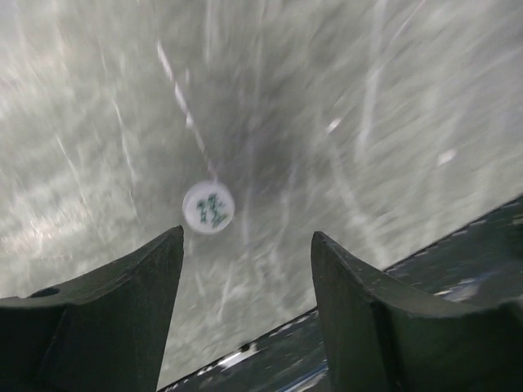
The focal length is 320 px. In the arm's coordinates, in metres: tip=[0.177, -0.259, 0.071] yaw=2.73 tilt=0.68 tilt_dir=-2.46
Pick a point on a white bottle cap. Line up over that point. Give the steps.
White bottle cap: pixel (207, 206)
Spot straight below the gripper: (219, 200)
Error right in the image: about -0.007 m
Error up in the image: about -0.002 m
Image right, in the arm's axes = (cos(yaw), sin(yaw)) = (cos(2.73), sin(2.73)) = (-0.916, 0.400)
Image up, in the arm's axes = (-sin(yaw), cos(yaw)) = (-0.400, -0.916)
Move = error right * image right + error up * image up = -0.007 * (-0.916, 0.400) + (-0.002) * (-0.400, -0.916) = (0.007, -0.001) m
Goal = tip + move = (0.177, -0.259) + (0.007, -0.001) = (0.184, -0.260) m
Distance to move = sqrt(0.007^2 + (-0.001)^2) = 0.007 m
Lined up already (within 0.02 m)? 0.007 < 0.02, so yes
